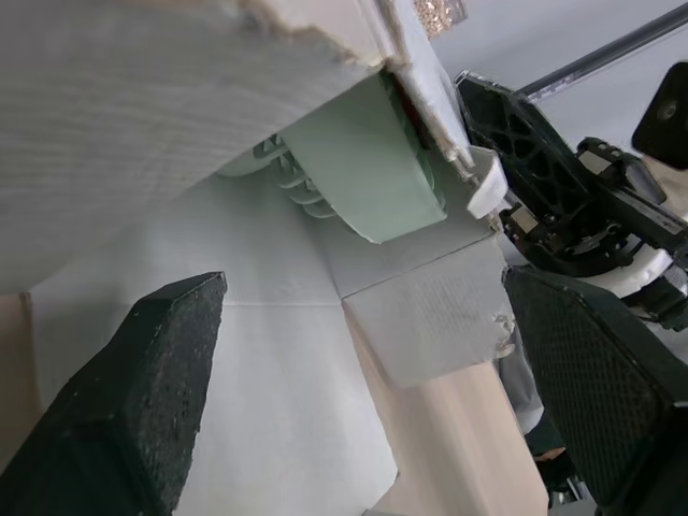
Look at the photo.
depth of the point at column 54, row 83 (mm) = 43
the pale green fan at pixel column 355, row 161 z distance from camera (mm) = 104
measured depth of the point at column 475, row 493 (mm) = 290
the point at column 325, row 337 or the point at column 205, row 283 farther away = point at column 325, row 337
distance to the point at column 241, row 278 minus distance to the point at column 412, row 143 (mm) = 40
